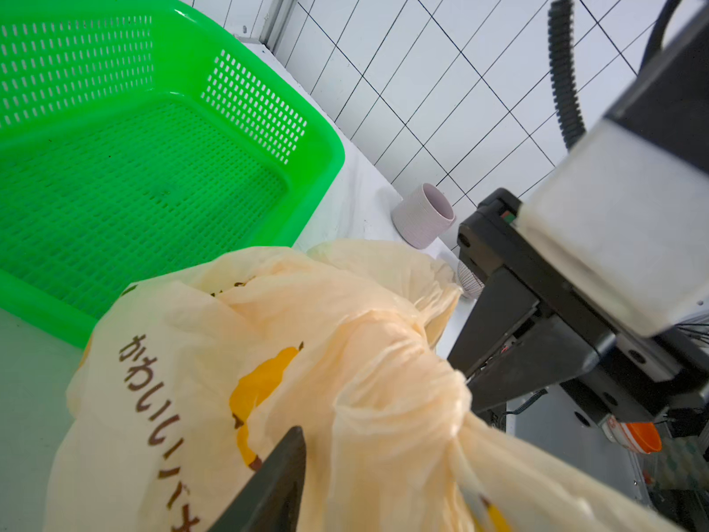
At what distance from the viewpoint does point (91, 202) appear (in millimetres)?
291

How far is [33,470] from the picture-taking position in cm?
19.5

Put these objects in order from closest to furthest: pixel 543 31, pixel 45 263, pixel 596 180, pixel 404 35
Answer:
pixel 596 180 → pixel 45 263 → pixel 543 31 → pixel 404 35

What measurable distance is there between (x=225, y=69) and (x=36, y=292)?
13.75 inches

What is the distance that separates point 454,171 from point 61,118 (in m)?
0.621

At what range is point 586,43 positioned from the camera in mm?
475

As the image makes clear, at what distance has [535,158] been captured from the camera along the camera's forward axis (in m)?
0.580

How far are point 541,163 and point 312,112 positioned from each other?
18.37 inches

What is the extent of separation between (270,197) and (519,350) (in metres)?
0.381

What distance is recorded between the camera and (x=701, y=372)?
0.091 m

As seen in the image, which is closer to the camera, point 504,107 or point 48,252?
point 48,252

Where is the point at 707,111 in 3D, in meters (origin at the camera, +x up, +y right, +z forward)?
(0.022, 0.053, 0.040)

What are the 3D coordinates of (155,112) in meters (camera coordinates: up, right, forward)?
(0.174, -0.238, 0.384)

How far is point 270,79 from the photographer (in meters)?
0.405

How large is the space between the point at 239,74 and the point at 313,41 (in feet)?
1.169

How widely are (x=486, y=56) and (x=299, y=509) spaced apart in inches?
27.01

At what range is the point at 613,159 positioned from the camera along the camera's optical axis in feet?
0.152

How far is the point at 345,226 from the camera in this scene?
1.629 ft

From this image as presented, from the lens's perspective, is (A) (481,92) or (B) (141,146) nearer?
(B) (141,146)

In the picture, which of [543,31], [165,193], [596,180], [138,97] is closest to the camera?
[596,180]

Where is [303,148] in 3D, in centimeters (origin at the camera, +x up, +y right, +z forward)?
(15.8, -7.1, 43.8)

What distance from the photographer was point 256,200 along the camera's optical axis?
40.6cm

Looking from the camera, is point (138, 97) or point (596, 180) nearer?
point (596, 180)
